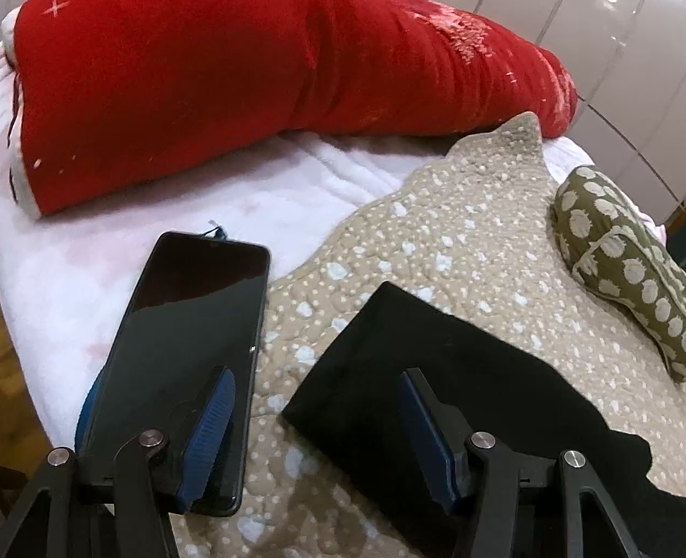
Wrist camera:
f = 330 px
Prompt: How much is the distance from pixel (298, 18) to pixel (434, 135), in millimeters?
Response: 268 mm.

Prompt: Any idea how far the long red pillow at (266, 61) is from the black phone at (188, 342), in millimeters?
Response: 180 mm.

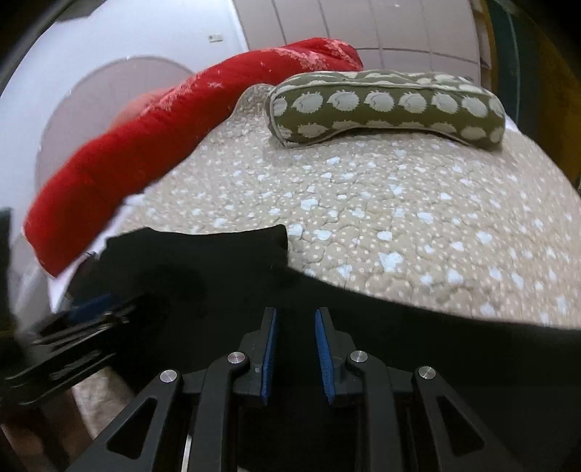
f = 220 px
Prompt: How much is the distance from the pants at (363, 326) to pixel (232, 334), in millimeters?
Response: 76 mm.

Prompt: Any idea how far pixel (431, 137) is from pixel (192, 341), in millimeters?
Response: 379 mm.

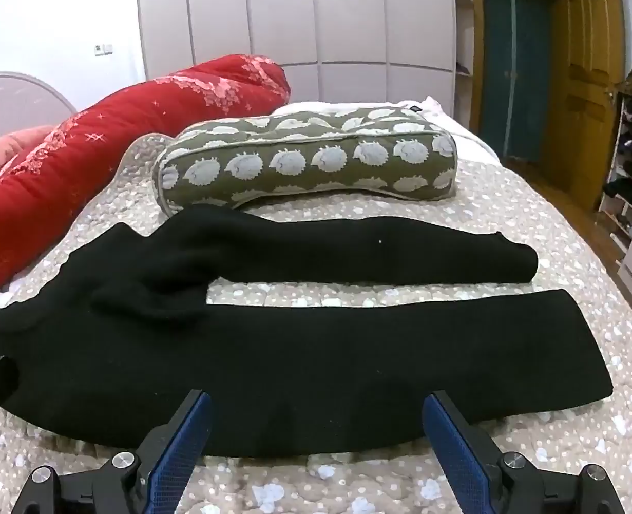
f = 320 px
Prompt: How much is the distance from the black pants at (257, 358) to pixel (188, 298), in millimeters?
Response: 97 mm.

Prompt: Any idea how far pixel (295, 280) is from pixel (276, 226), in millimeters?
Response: 52 mm.

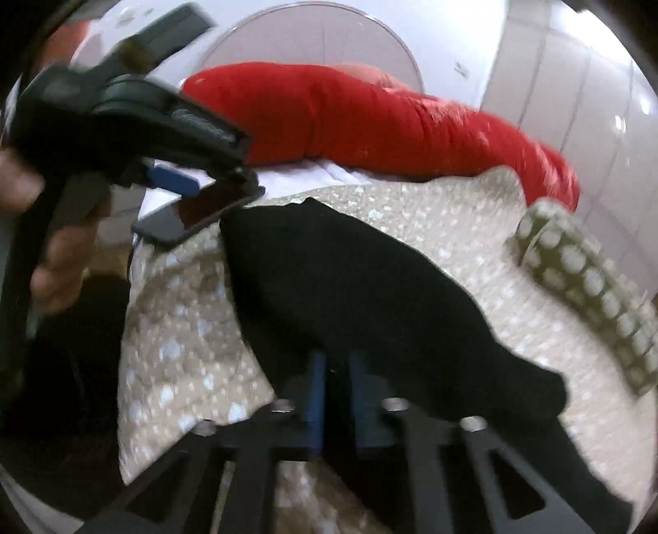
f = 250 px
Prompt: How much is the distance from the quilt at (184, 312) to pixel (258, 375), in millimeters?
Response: 69 mm.

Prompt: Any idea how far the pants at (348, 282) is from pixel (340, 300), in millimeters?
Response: 16 mm.

